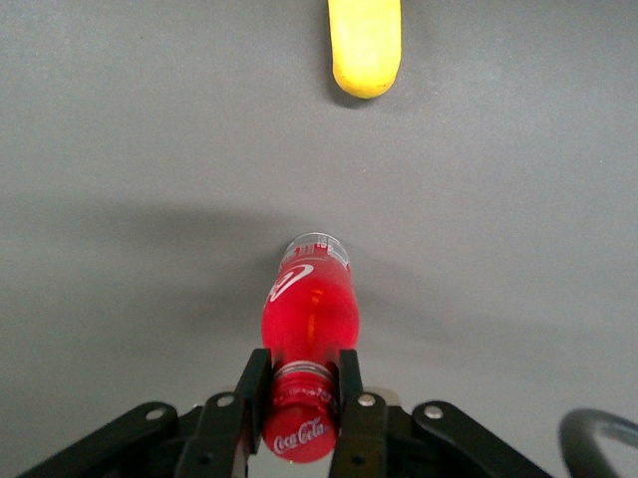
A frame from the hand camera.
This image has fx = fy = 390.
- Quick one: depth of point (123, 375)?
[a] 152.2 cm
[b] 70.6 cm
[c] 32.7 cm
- c
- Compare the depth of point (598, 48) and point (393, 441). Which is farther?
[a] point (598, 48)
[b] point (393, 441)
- a
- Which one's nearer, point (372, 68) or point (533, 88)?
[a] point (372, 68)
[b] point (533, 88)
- a
